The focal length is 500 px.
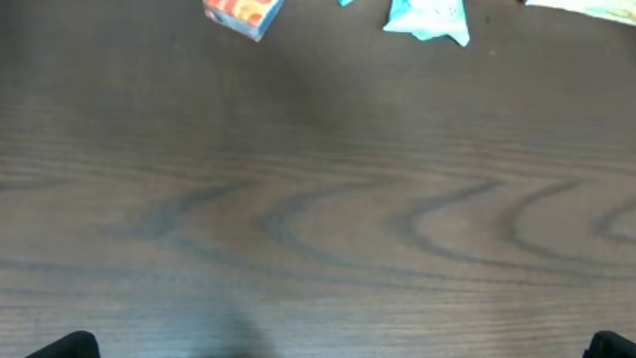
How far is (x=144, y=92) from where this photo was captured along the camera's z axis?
417mm

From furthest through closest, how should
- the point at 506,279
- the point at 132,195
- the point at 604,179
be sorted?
the point at 604,179, the point at 506,279, the point at 132,195

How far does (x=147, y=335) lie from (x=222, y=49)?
242mm

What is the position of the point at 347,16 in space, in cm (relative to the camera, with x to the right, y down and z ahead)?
(2.8, -15.1, 46.1)

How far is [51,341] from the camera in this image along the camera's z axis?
0.366 m

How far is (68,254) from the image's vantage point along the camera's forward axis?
1.250 feet

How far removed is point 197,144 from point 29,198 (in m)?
0.132

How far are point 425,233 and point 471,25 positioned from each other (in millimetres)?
211

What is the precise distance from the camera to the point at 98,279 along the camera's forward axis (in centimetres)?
38.0

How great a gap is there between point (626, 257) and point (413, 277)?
0.209m

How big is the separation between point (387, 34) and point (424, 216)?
0.173 meters

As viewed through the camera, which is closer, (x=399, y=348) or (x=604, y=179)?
(x=399, y=348)

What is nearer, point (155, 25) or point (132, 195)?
point (132, 195)

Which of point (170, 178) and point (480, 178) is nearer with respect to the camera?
point (170, 178)

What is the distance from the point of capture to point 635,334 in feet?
1.424

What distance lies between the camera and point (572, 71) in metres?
0.484

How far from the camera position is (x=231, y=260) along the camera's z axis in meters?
0.398

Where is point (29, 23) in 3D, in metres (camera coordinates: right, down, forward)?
(-0.237, -0.128, 0.416)

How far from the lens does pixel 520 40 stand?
0.483 m

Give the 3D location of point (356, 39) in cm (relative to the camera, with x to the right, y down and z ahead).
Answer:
(3.6, -12.8, 45.7)

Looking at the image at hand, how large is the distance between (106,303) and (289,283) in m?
0.139

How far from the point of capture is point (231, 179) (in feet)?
1.351

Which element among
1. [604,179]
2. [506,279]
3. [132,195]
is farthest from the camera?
[604,179]
